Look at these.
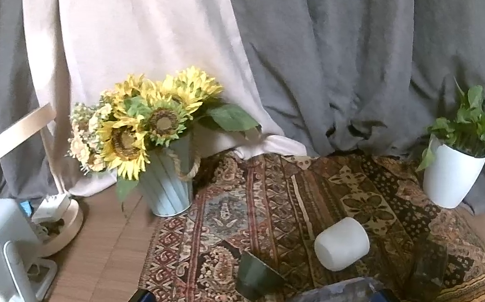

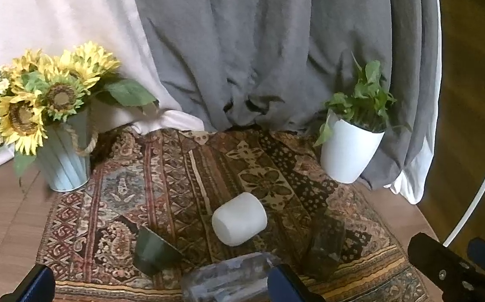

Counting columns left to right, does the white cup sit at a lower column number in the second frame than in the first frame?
Yes

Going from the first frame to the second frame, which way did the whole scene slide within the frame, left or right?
Left

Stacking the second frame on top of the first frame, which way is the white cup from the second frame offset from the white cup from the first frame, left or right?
Left

